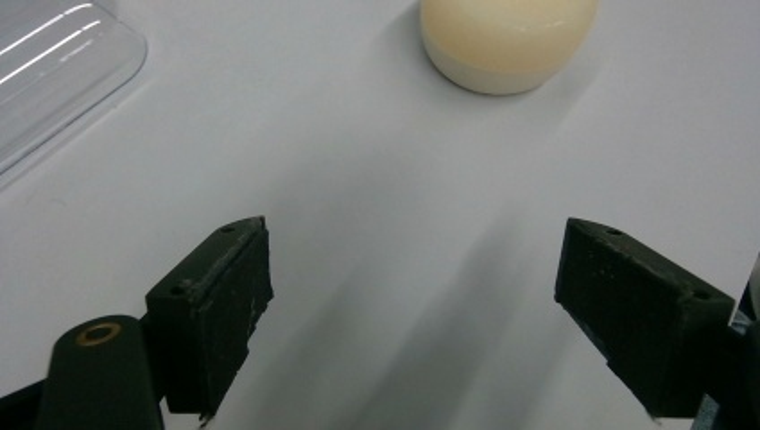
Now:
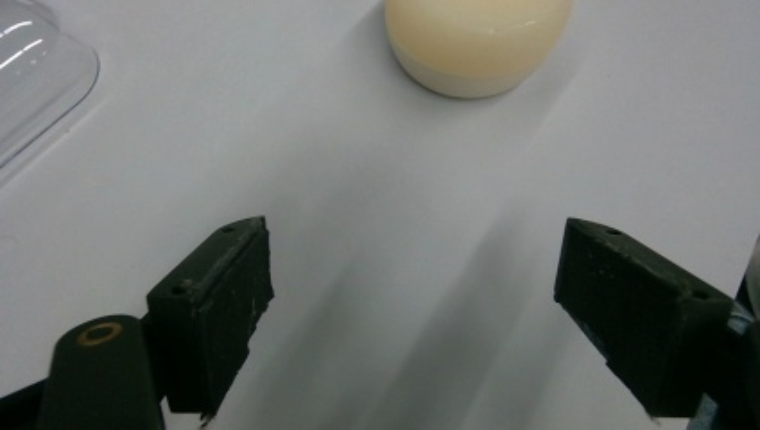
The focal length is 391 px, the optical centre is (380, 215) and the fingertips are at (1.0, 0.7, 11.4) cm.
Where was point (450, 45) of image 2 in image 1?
[483, 40]
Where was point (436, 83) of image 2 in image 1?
[465, 78]
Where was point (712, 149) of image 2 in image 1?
[722, 153]
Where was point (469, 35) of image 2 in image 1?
[501, 31]
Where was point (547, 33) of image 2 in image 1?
[573, 34]
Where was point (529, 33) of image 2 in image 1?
[557, 33]
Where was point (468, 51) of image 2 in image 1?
[500, 46]
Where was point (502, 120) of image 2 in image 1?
[524, 118]
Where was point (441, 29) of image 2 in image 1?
[476, 25]
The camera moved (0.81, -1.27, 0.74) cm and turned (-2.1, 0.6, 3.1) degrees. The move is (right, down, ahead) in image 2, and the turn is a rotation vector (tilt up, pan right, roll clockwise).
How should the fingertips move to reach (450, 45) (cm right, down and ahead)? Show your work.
Same point in image 1: (483, 40)
Lens distortion: small
With the camera's turn undone = (483, 40) rotated by (2.1, -0.6, -3.1) degrees = (470, 18)
Parallax in y = 18 - 45 = -27 px
Pixels from centre = 18 - 215 = -197 px
Depth = (focal length * move down - pixels from centre * move ahead) / parallax = (391 * (-1.27) - (-197) * 0.74) / (-27) = (-496.57 - (-145.78)) / (-27) = -350.79 / (-27) = 13.0 cm
Right of the camera = (x - centre x) * depth / focal length = (450 - 380) * 13.0 / 391 = 2.3 cm
Down from the camera = (y - centre y) * depth / focal length = (45 - 215) * 13.0 / 391 = -5.7 cm
From the fingertips = (right, down, depth) - fingertips = (2.3, -5.7, 13.0) - (1.0, 0.7, 11.4) = (1.3, -6.4, 1.6) cm
Between the fingers? no
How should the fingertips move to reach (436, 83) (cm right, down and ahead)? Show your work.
Same point in image 1: (465, 78)
Lens distortion: small
With the camera's turn undone = (465, 78) rotated by (2.1, -0.6, -3.1) degrees = (454, 58)
Parallax in y = 58 - 83 = -25 px
Pixels from centre = 58 - 215 = -157 px
Depth = (focal length * move down - pixels from centre * move ahead) / parallax = (391 * (-1.27) - (-157) * 0.74) / (-25) = (-496.57 - (-116.18)) / (-25) = -380.39 / (-25) = 15.2 cm
Right of the camera = (x - centre x) * depth / focal length = (436 - 380) * 15.2 / 391 = 2.2 cm
Down from the camera = (y - centre y) * depth / focal length = (83 - 215) * 15.2 / 391 = -5.1 cm
From the fingertips = (right, down, depth) - fingertips = (2.2, -5.1, 15.2) - (1.0, 0.7, 11.4) = (1.2, -5.8, 3.8) cm
Between the fingers? no
